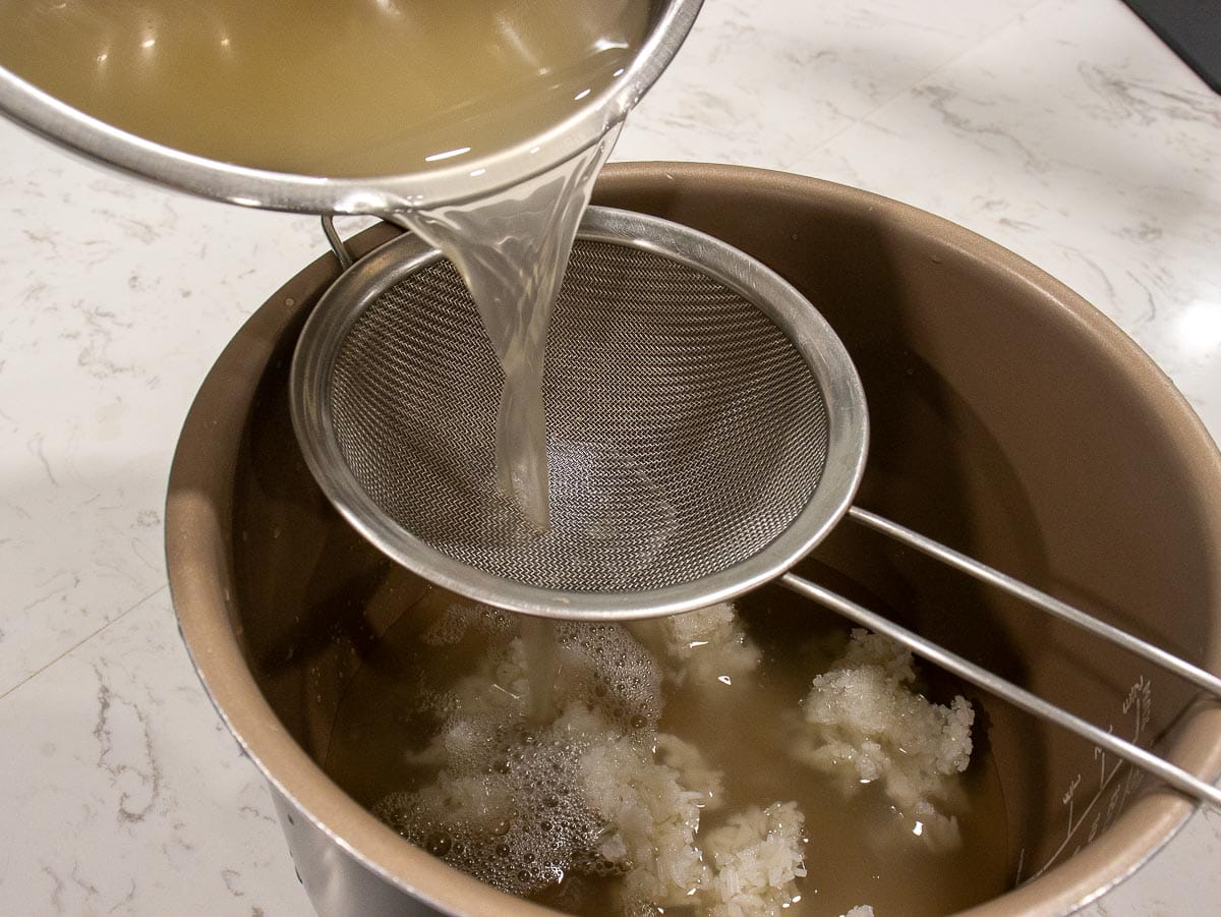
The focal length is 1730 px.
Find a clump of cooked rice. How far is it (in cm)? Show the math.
Pixel: (889, 733)
Edges: (832, 665), (957, 843)
Apparent size = √((957 − 832)² + (843 − 665)²) = 218 px
Physical size ≈ 5.2 cm
Distance from the camera = focal length × physical size / apparent size = 1730 × 5.2 / 218 = 41.3 cm
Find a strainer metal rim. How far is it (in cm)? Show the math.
Pixel: (587, 604)
Edges: (294, 417), (866, 427)
Apparent size = √((866 − 294)² + (427 − 417)²) = 572 px
Physical size ≈ 12.5 cm
Distance from the camera = focal length × physical size / apparent size = 1730 × 12.5 / 572 = 37.8 cm
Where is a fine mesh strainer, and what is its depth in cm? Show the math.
Pixel: (625, 419)
Edges: (293, 409), (865, 439)
Apparent size = √((865 − 293)² + (439 − 409)²) = 573 px
Physical size ≈ 13.6 cm
Distance from the camera = focal length × physical size / apparent size = 1730 × 13.6 / 573 = 41.1 cm
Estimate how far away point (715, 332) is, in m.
0.42
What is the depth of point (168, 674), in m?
0.41
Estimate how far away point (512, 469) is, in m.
0.41
